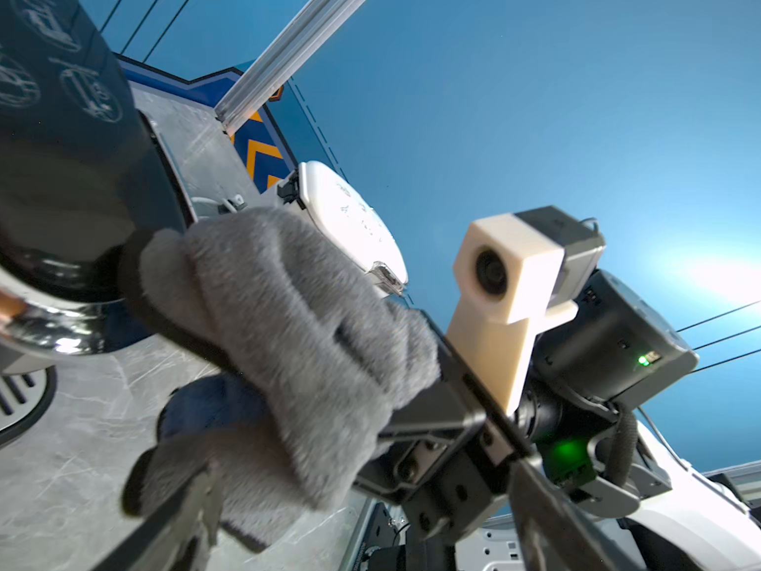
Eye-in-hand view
Prompt: How far must the jaws travel forward to reach the level of the grey fluffy cloth seen at x=246, y=289?
Response: 30 millimeters more.

Prompt: Compared with the jaws, is the grey fluffy cloth seen at x=246, y=289 on the left or the right?
Response: Left, that's it.

Prompt: In the gripper's own coordinates, how far up or down is the grey fluffy cloth seen at x=246, y=289 from its approach axis?
Response: About 42 millimeters up.

